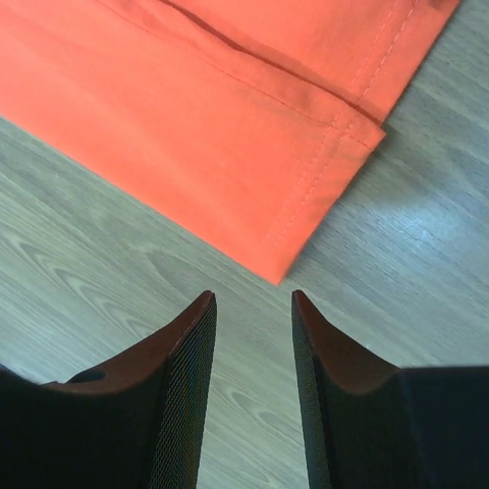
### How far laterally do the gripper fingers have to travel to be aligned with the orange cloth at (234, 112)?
0.8 cm left.

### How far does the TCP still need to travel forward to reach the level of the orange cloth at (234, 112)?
About 7.2 cm.

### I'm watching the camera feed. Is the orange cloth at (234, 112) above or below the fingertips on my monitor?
Above.

